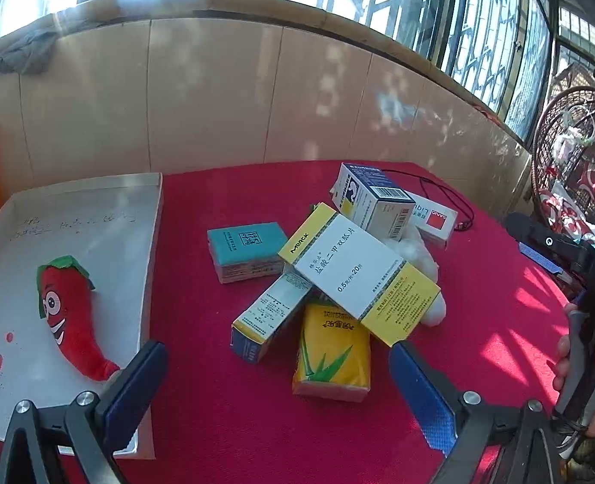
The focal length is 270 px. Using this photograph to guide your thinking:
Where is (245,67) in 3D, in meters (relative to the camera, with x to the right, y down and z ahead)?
(-0.073, -0.268, 0.335)

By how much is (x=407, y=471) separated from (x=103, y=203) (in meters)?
0.430

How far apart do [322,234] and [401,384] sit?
0.427 feet

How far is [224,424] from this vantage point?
13.9 centimetres

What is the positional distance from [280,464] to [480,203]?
157.8 centimetres

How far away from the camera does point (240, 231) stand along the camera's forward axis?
0.250 metres

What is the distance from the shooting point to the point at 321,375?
15.4 centimetres

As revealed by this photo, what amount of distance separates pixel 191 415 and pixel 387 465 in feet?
0.469

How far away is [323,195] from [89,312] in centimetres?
34.2

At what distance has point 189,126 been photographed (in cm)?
35.0

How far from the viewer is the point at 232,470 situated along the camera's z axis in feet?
0.376

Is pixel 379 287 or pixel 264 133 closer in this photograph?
pixel 379 287

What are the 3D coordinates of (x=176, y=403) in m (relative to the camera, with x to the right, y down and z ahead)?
(-0.081, 0.108, 0.141)

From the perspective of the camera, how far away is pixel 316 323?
18.8cm

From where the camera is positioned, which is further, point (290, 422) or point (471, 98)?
point (471, 98)

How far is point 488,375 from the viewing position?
19.6 centimetres

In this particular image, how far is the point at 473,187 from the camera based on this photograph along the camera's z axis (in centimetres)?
104.3

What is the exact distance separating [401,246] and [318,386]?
0.145m

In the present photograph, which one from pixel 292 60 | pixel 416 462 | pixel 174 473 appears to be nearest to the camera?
pixel 174 473

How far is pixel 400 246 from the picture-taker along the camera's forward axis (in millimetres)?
231

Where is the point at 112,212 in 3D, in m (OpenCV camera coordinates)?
(-0.230, -0.042, 0.272)

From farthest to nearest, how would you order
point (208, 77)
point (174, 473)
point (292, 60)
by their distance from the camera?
point (292, 60) → point (208, 77) → point (174, 473)
